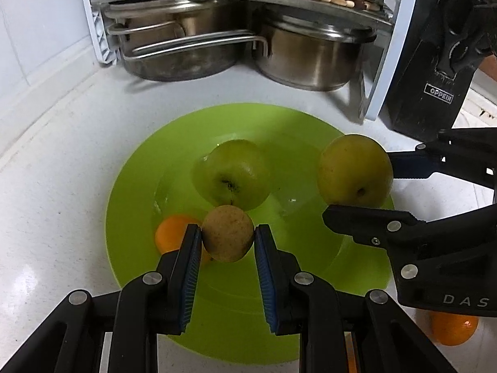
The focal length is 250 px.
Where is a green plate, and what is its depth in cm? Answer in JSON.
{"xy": [154, 187], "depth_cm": 19.3}
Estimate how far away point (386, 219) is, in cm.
10.0
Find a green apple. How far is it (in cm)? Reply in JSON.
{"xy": [356, 173], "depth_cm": 12.3}
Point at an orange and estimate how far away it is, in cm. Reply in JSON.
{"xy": [170, 234], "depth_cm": 14.5}
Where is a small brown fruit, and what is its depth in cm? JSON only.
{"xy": [226, 228], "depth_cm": 11.5}
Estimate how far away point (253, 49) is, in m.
0.320
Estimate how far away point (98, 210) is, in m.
0.192
